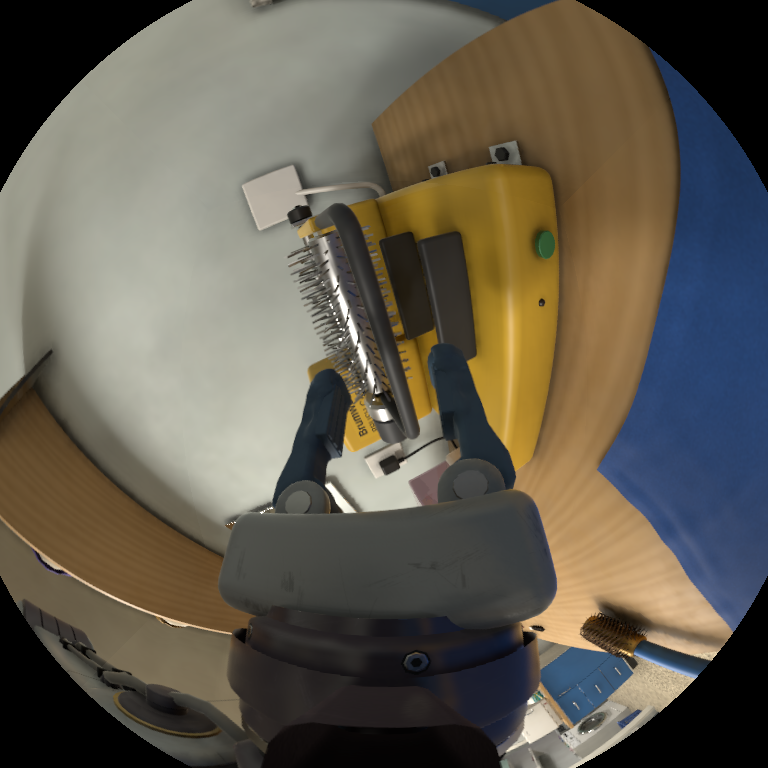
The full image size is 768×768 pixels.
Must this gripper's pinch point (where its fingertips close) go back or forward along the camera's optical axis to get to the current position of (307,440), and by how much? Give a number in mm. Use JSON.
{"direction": "back", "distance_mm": 31}

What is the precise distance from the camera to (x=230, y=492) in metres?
0.447

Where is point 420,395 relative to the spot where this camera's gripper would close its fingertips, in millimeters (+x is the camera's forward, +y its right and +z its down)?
(228, 48, 19)

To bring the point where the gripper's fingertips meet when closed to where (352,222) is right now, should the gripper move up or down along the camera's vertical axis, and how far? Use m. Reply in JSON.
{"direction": "up", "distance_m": 0.062}

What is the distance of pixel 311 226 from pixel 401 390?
0.369 ft

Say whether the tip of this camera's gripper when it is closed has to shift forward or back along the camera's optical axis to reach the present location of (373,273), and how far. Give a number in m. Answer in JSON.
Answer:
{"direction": "back", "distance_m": 0.019}

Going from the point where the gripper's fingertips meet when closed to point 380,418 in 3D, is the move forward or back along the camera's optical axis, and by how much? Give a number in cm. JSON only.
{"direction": "forward", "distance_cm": 9.9}

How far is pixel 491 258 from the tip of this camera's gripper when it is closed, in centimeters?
9.3

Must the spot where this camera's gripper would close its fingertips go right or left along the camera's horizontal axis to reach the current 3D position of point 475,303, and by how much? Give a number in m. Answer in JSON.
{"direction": "right", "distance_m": 0.063}

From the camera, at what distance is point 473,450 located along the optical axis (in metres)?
0.071

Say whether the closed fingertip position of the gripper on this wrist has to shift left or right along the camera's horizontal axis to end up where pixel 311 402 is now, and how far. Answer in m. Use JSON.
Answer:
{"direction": "left", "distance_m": 0.033}

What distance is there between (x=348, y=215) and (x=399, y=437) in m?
0.194

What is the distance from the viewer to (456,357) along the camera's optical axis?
0.103 meters

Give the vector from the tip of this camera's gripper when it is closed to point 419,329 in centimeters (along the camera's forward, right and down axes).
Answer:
(12.0, 3.3, -4.9)

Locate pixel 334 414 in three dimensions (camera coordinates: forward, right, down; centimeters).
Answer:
(10.3, -2.0, 1.2)

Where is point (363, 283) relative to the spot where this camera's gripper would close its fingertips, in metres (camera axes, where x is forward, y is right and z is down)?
(-0.018, -0.010, -0.040)

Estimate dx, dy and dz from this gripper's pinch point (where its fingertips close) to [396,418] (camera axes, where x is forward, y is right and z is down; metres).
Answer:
(0.067, 0.008, 0.029)

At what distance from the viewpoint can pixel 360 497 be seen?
1.988ft

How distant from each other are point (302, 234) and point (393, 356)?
14.7 centimetres

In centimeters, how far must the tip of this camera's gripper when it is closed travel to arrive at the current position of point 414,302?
12.8
